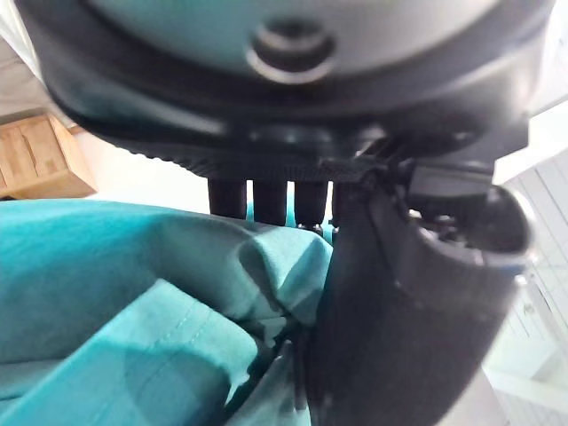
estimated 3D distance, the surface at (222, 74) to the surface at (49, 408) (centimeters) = 7
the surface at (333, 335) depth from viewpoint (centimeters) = 7
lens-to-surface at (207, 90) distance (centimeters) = 5
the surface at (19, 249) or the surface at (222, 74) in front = surface at (222, 74)
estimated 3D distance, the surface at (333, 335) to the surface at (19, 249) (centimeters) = 9
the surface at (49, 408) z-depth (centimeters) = 5
